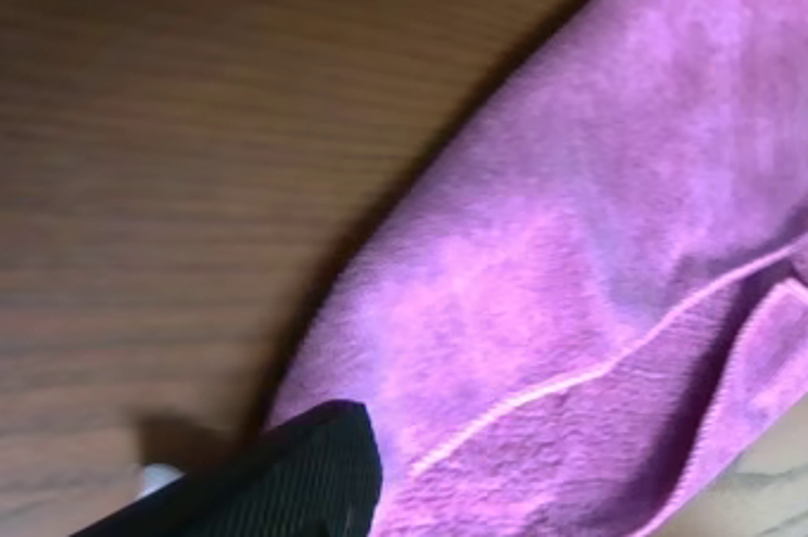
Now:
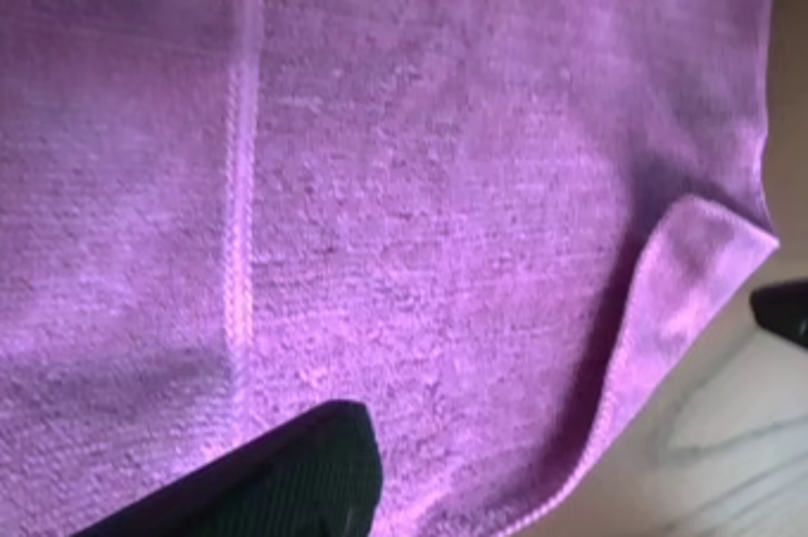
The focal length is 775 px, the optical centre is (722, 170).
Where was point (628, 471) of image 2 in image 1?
[703, 491]
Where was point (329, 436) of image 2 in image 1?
on the gripper
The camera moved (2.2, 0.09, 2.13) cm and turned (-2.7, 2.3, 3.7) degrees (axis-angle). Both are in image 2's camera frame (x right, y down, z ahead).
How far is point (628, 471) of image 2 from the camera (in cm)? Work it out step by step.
Match in image 1: (703, 491)
Lens distortion: small
With the camera's turn undone = (703, 491) rotated by (2.7, -2.3, -3.7) degrees = (692, 451)
Disparity in x = 692 − 628 = 64 px
Pixels from centre = 692 − 722 = -30 px
Depth = (focal length × move right − pixels from centre × move ahead) ÷ disparity = (775 × 2.2 − (-30) × 2.13) ÷ 64 = (1705 − (-63.9)) ÷ 64 = 1768.9 ÷ 64 = 27.6 cm
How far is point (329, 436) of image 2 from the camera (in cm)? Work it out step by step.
Match in image 1: it moves with the camera, so can't triangulate
Depth by eye ≈ 8.8 cm
